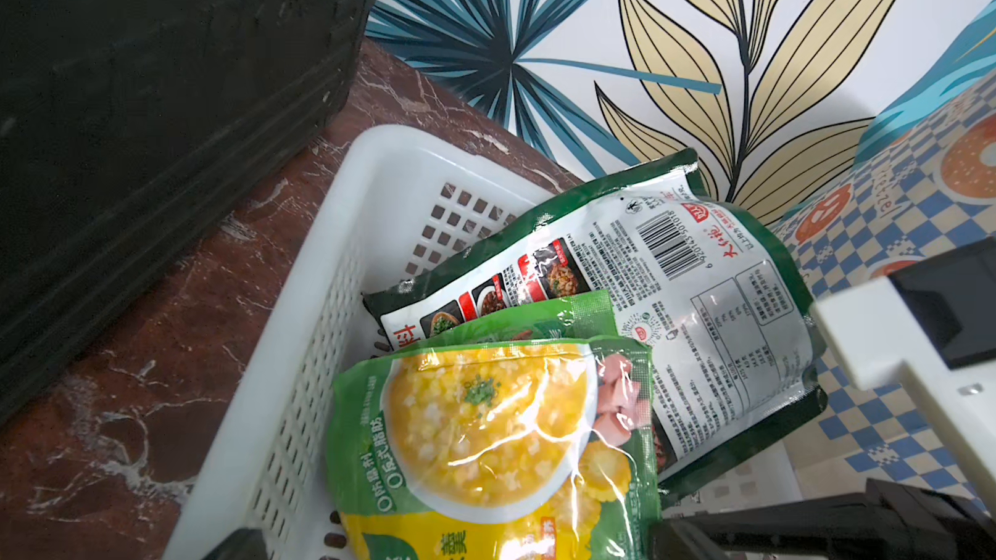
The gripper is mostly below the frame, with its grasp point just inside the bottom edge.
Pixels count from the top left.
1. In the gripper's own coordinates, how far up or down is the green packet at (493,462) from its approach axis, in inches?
down 1.8 inches
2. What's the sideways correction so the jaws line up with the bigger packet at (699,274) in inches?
right 4.8 inches
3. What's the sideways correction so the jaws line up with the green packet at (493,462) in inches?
right 0.5 inches
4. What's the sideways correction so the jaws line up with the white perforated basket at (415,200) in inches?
left 1.0 inches
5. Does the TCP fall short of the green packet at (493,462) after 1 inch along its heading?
yes
